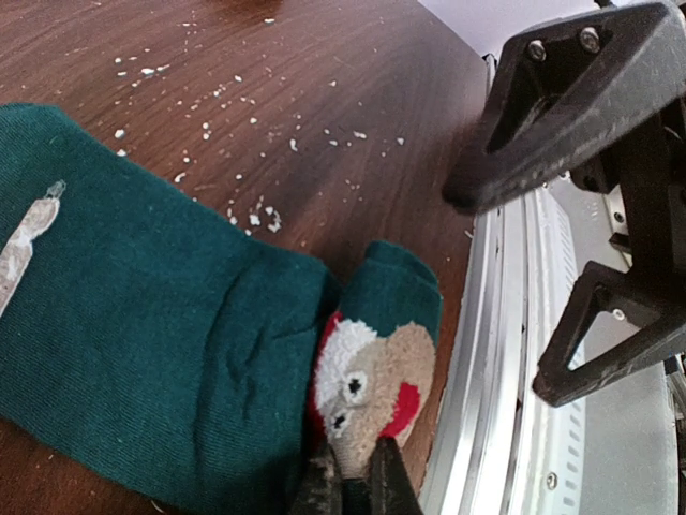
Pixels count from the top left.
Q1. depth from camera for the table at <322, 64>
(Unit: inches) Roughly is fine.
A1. Approximately 8 in

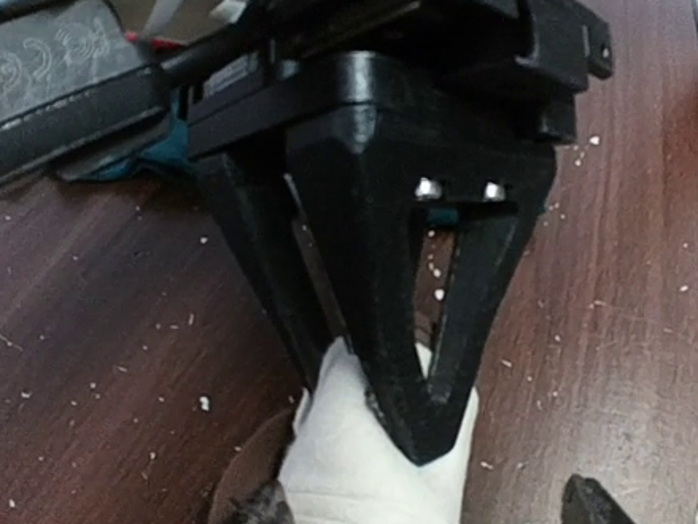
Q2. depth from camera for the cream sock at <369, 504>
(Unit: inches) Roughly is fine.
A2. Approximately 4 in

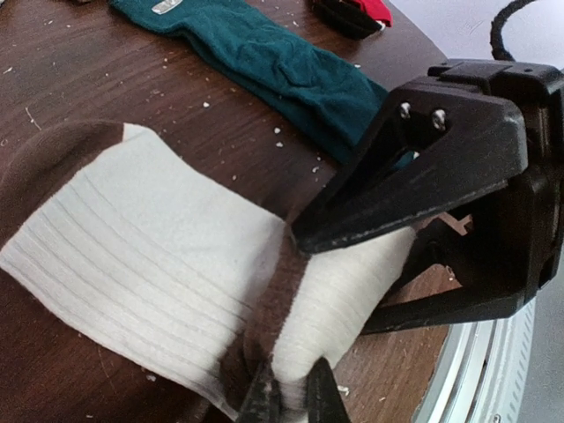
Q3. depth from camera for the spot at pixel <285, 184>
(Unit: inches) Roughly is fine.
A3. Approximately 6 in

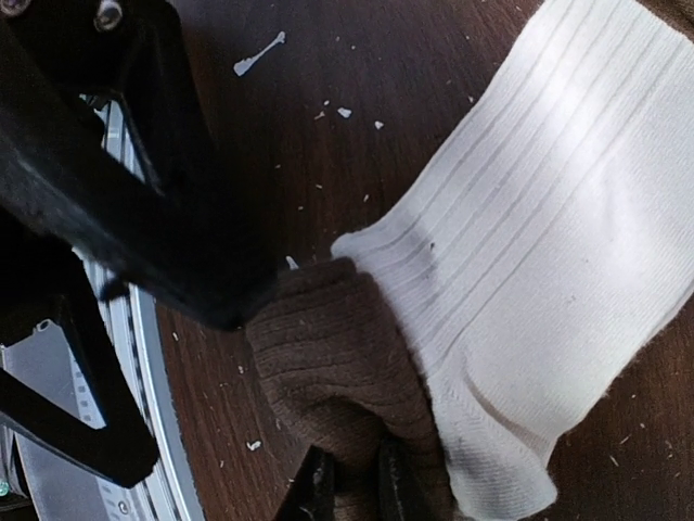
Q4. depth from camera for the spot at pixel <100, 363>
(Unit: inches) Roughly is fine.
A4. Approximately 3 in

